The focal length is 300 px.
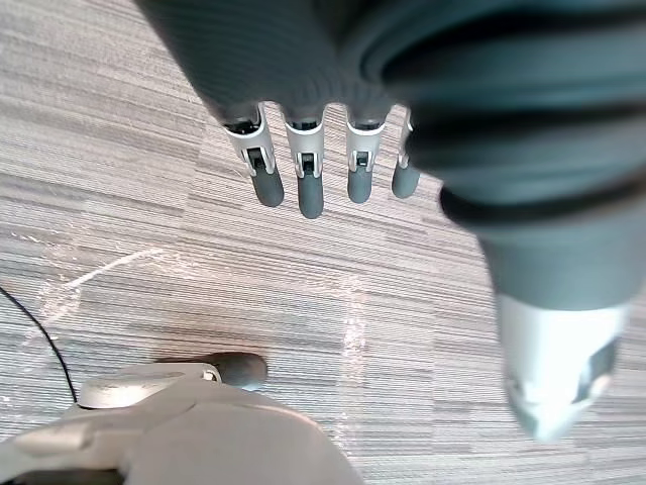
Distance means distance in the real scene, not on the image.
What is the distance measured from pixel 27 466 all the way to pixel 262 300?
435 mm

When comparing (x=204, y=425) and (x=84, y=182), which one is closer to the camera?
(x=204, y=425)

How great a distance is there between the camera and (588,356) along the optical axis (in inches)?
2.18

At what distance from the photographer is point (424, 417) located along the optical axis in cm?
63.5

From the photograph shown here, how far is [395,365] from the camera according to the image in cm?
62.8

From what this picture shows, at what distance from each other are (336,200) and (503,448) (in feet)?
2.203

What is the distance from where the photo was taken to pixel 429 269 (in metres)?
0.693

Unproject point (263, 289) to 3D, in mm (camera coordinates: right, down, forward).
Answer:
(-124, 70, 557)

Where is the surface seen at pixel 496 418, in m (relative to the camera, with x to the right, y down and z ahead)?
(0.373, 0.381, 0.699)

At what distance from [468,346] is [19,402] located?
80.0 centimetres

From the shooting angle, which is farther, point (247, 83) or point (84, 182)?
point (84, 182)

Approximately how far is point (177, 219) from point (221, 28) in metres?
0.527

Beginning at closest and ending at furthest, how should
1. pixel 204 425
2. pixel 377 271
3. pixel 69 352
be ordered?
pixel 204 425
pixel 69 352
pixel 377 271

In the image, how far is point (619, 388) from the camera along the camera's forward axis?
857mm

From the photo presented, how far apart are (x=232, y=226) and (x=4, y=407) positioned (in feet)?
1.325

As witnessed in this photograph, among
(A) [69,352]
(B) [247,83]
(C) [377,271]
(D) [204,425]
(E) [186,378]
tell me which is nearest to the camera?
(B) [247,83]

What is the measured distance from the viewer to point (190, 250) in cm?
52.1

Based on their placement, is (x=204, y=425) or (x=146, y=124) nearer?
(x=204, y=425)

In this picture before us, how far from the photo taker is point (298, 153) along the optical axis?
5.75 inches

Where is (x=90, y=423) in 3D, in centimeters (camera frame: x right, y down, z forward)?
(-10.9, 7.8, 13.8)

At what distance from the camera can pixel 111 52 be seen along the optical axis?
0.523 meters

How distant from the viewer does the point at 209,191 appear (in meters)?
0.547

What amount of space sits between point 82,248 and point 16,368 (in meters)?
0.187
